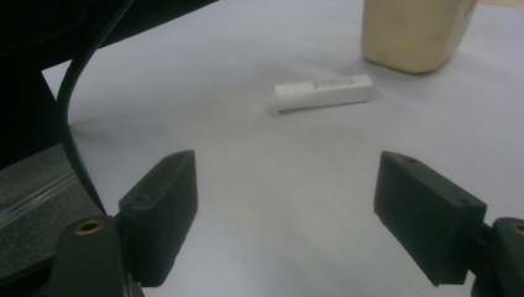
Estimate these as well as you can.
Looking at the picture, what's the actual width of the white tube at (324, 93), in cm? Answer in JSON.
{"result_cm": 2.3}

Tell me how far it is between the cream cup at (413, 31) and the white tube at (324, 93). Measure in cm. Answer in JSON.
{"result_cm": 9.6}

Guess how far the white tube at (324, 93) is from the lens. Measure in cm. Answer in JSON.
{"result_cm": 24.5}

